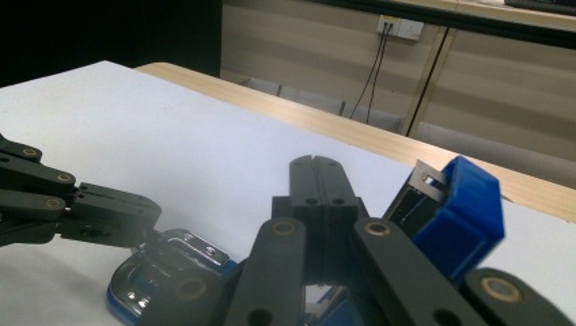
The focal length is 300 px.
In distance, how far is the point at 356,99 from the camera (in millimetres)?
1420

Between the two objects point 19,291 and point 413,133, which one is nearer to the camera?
point 19,291

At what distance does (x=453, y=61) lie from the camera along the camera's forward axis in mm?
1191

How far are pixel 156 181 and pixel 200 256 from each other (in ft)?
0.330

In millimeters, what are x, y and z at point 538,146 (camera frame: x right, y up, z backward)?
(1035, 68, -1207)

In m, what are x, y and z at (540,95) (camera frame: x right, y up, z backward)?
(0.970, 0.256, -1.125)

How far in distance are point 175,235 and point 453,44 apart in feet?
4.338

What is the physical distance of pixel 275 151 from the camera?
0.971 ft

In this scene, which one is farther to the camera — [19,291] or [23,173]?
[19,291]

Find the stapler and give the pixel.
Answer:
(458, 211)

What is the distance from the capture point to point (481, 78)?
1.179 meters

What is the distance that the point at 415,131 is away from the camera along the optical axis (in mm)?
1395

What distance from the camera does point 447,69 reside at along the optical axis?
3.982ft

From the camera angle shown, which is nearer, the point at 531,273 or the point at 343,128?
the point at 531,273

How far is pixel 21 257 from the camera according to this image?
179 millimetres

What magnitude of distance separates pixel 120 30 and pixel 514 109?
144.0 centimetres

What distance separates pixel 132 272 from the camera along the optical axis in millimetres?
159

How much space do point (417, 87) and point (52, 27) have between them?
1.276m
